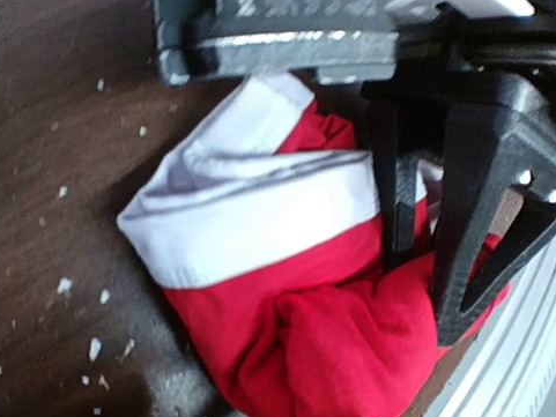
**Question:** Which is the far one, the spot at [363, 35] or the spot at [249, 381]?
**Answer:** The spot at [249, 381]

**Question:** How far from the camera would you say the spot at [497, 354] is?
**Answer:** 21.0 cm

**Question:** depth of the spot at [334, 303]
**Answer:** 11.0 cm

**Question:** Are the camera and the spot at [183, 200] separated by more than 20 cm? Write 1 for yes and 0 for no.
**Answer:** 0

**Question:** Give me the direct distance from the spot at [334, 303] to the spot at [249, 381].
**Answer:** 3.4 cm

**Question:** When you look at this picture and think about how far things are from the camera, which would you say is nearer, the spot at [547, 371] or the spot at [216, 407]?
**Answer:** The spot at [216, 407]

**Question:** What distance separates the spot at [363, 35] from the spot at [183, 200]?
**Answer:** 6.1 cm

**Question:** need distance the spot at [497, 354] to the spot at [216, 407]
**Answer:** 19.1 cm

